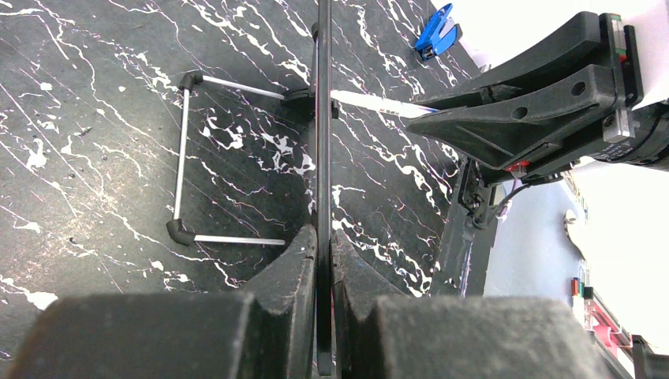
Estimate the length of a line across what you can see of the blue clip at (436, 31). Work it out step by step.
True size: about 5.9 cm
Endpoints: (429, 21), (449, 47)
Apparent size = sqrt((449 - 429)^2 + (47 - 21)^2) = 33 px
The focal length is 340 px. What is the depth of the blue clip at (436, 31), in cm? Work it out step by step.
Distance from the camera = focal length * true size / apparent size = 340 * 5.9 / 33 = 60.8 cm
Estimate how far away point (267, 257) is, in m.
0.323
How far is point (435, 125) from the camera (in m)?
0.249
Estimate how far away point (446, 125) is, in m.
0.246
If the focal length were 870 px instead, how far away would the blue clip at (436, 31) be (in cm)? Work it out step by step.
Distance from the camera = focal length * true size / apparent size = 870 * 5.9 / 33 = 155.5 cm
